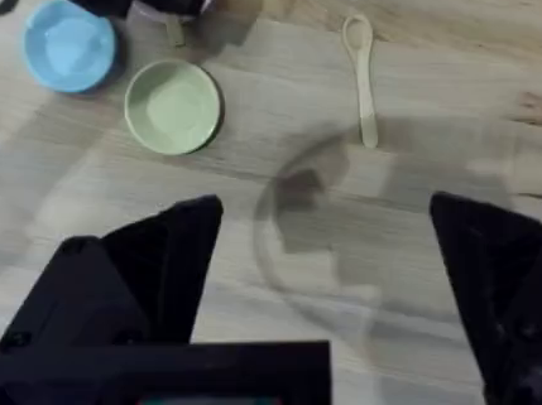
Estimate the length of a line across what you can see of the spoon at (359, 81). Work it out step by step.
Physical size ≈ 10.2 cm
Edges: (357, 15), (362, 139)
Apparent size = √((362 − 357)² + (139 − 15)²) = 124 px
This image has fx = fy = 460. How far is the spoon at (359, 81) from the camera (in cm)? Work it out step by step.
Distance from the camera = focal length × physical size ÷ apparent size = 460 × 10.2 ÷ 124 = 37.8 cm
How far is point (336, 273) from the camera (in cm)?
39.7
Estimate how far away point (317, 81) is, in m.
0.389
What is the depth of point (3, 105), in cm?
39.7
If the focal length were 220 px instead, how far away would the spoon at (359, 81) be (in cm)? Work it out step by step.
Distance from the camera = focal length × physical size ÷ apparent size = 220 × 10.2 ÷ 124 = 18.1 cm
